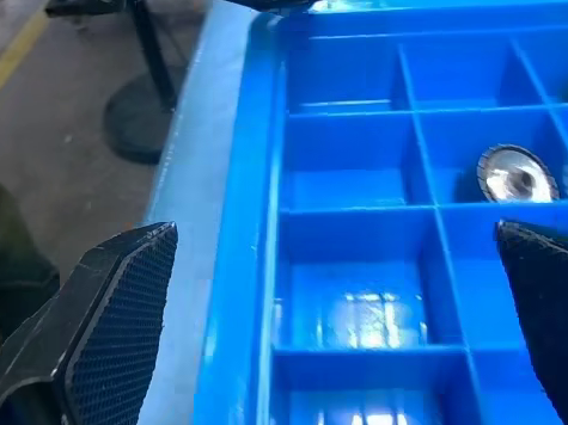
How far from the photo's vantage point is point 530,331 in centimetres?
9.1

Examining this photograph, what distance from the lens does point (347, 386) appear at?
0.17 metres

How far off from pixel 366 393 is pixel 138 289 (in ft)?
0.37

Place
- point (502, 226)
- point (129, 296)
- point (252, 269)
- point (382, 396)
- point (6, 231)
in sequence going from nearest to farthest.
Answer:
point (129, 296) → point (502, 226) → point (252, 269) → point (382, 396) → point (6, 231)

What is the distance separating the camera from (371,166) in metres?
0.22

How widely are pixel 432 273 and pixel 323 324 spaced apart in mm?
45

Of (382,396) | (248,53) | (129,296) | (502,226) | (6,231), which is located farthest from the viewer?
(6,231)

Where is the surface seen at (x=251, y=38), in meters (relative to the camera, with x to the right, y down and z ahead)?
(-0.014, -0.077, 0.206)

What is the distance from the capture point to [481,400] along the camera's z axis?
0.440 ft

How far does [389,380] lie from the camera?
0.16 metres

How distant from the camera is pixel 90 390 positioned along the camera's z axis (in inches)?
2.53

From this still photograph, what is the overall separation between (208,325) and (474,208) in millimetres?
102

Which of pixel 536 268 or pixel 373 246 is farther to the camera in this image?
pixel 373 246

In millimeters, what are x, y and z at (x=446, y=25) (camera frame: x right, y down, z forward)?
(74, -85, 210)

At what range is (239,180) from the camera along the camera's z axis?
0.16 meters

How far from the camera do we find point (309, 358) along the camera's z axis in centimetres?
14.6

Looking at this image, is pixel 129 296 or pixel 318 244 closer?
pixel 129 296

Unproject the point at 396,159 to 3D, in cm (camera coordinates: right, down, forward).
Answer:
(5.1, -2.4, 21.5)

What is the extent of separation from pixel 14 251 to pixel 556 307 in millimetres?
809

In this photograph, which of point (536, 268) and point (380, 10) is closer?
point (536, 268)

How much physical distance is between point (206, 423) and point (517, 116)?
0.17 metres

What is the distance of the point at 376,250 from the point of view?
0.618 feet

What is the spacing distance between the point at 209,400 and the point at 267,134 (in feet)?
0.30
